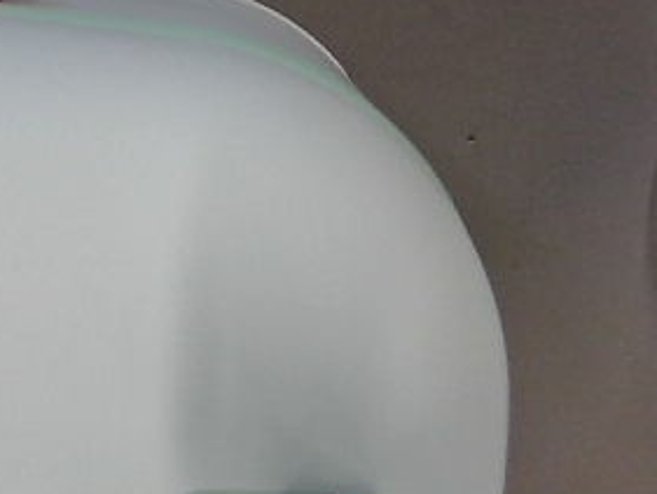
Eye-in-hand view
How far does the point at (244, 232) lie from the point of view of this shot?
The point at (244, 232) sits about 153 millimeters away.

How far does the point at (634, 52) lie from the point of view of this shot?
The point at (634, 52) sits about 326 millimeters away.

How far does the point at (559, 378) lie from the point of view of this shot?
The point at (559, 378) sits about 359 millimeters away.

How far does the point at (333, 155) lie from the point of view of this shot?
The point at (333, 155) sits about 158 millimeters away.

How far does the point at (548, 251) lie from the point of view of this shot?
The point at (548, 251) sits about 345 millimeters away.

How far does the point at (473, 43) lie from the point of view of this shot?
The point at (473, 43) sits about 322 millimeters away.

